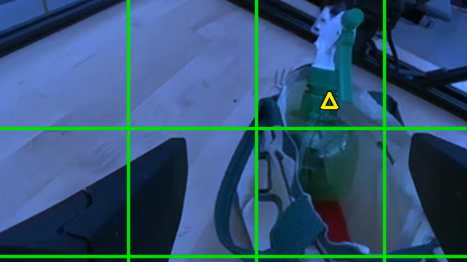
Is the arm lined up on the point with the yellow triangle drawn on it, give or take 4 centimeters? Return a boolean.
False
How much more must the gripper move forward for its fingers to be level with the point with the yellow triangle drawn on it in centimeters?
It's 23.3 centimeters.
